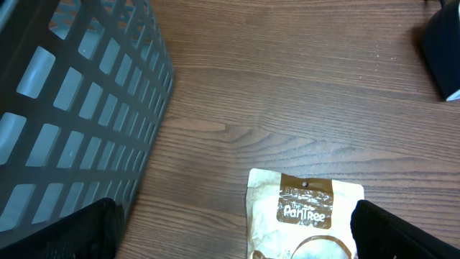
<question>So is the snack bag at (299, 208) left of the fingers, or right of them?
a. left
b. right</question>
<answer>b</answer>
<question>So is the grey lattice basket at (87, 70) left of the fingers, or right of them?
a. right
b. left</question>
<answer>b</answer>
<question>Going by the picture from the wrist, should the gripper shift up or shift down to point at the grey lattice basket?
a. down
b. up</question>
<answer>b</answer>
<question>Camera distance of the snack bag?
a. 54.4 cm
b. 18.4 cm
c. 31.6 cm
d. 10.7 cm</question>
<answer>c</answer>
<question>Forward distance along the gripper's pointing direction, fingertips to the grey lattice basket?
a. 5.3 cm
b. 9.4 cm</question>
<answer>b</answer>
